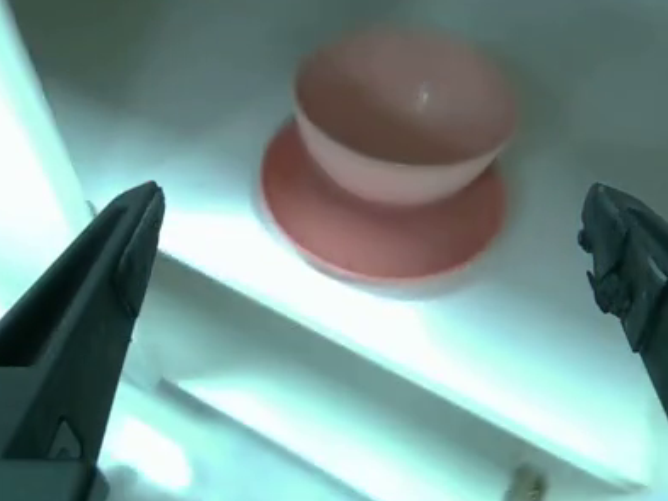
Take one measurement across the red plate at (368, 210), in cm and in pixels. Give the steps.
Physical size ≈ 14.2 cm
Edge pixels: (262, 187), (492, 238)
Size in pixels = √((492 − 262)² + (238 − 187)²) = 236 px
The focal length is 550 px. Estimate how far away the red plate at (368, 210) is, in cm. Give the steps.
Distance from the camera = focal length × physical size / size in pixels = 550 × 14.2 / 236 = 33.1 cm
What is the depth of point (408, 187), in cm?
31.4
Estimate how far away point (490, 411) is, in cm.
28.7
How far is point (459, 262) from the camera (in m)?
0.31
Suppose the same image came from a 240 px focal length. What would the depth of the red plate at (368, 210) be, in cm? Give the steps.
Distance from the camera = focal length × physical size / size in pixels = 240 × 14.2 / 236 = 14.4 cm
